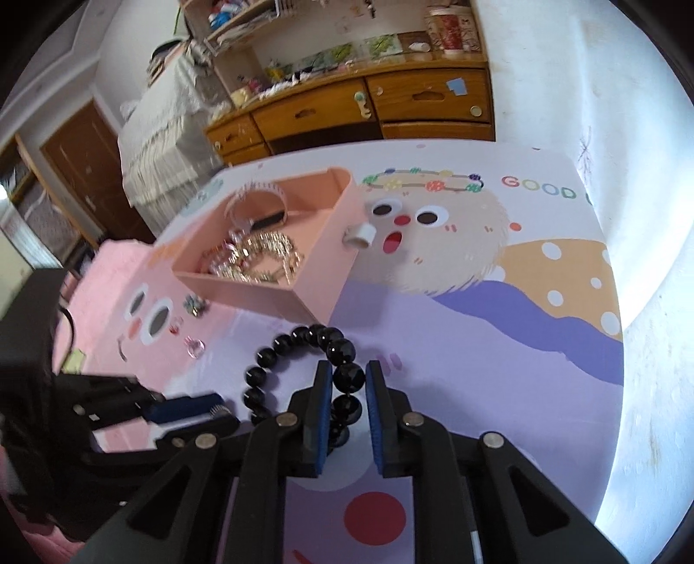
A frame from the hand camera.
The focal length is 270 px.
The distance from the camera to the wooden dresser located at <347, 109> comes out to sixty-seven centimetres.
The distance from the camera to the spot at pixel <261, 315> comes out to twenty-one centimetres.
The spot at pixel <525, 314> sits fourteen centimetres from the camera.
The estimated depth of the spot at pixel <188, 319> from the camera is twenty-five centimetres.
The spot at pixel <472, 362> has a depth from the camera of fourteen centimetres.
